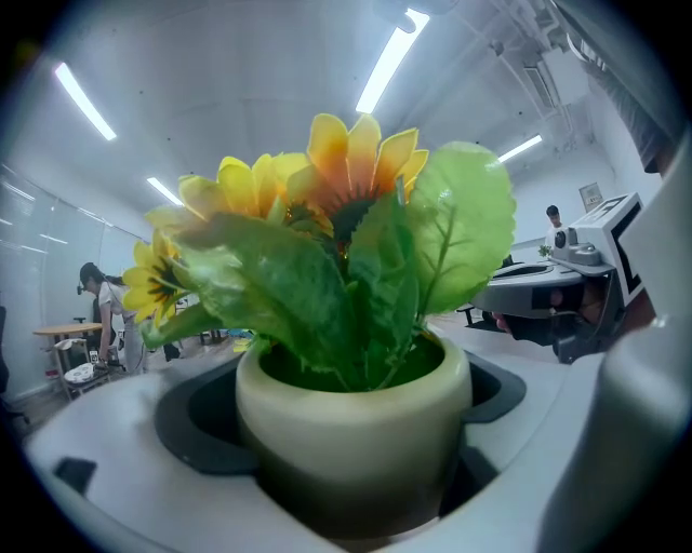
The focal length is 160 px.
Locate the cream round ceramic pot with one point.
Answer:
[351, 421]

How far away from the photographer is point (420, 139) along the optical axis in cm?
236.2
